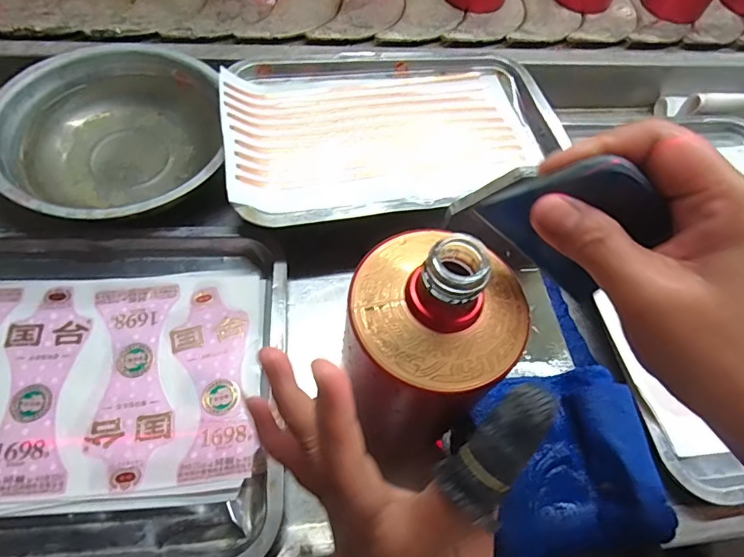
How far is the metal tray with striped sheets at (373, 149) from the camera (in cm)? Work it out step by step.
Edges: (225, 165), (569, 136)
True size ≈ 31.3 cm
Size in pixels = sqrt((569 - 225)^2 + (165 - 136)^2) = 345 px
Focal length ≈ 480 px
Distance = focal length * true size / size in pixels = 480 * 31.3 / 345 = 43.5 cm
